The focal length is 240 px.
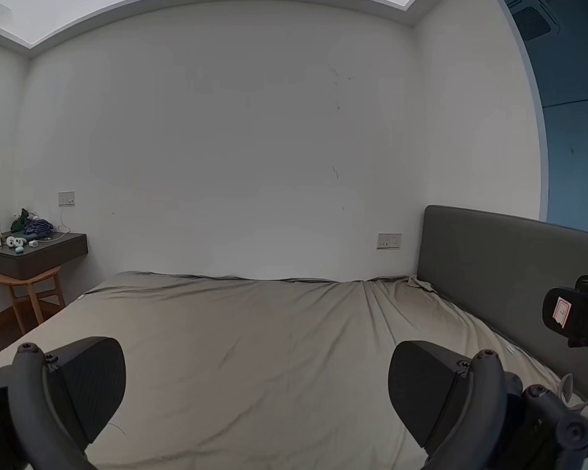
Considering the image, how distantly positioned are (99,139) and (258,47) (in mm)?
1164

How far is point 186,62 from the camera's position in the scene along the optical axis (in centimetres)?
107.1

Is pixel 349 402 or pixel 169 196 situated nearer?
pixel 349 402

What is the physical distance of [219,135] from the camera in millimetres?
1194

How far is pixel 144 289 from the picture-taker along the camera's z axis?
1.05 meters

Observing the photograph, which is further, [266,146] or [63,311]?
[266,146]

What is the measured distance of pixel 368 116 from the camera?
1.29m

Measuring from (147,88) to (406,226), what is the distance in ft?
6.09

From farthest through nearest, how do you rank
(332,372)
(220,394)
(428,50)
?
(428,50), (332,372), (220,394)

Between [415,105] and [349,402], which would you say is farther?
[415,105]

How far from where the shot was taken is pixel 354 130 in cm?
129.5

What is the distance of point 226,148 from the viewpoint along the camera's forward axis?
1.22 metres

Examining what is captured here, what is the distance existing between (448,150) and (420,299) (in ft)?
2.93

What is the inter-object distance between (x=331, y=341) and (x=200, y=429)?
54.7cm

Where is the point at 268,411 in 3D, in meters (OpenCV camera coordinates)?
(-0.047, 0.444, 0.488)

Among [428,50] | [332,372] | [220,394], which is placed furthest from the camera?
[428,50]

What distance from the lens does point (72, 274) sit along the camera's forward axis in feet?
3.90

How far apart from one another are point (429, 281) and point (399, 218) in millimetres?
443

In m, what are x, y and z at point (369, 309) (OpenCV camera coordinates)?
(0.371, 0.357, 1.075)

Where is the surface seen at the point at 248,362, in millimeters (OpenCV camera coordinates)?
(-133, 405, 671)

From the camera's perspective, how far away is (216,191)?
125.2cm

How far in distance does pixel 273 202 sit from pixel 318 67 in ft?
2.88

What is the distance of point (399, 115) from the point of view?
1.31 m
